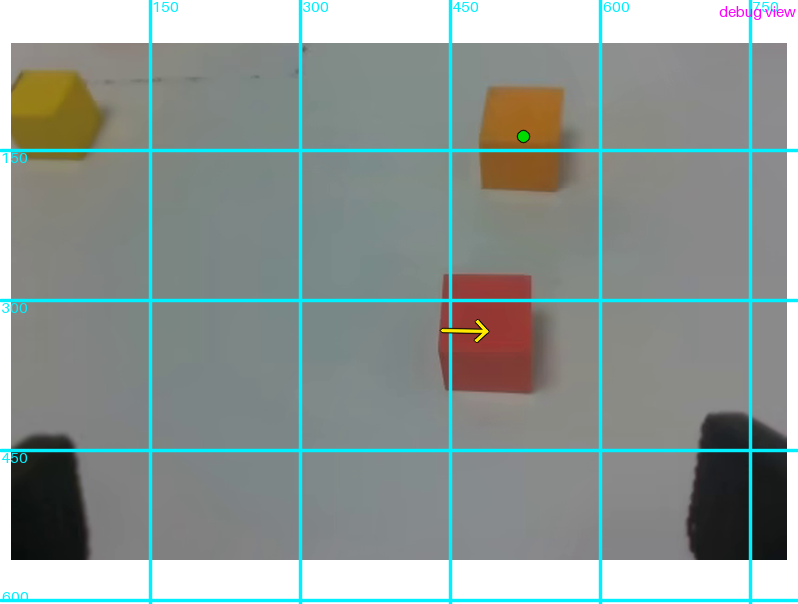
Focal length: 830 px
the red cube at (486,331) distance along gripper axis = 223 millimeters
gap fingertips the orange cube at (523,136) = 333 millimeters
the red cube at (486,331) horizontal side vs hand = right
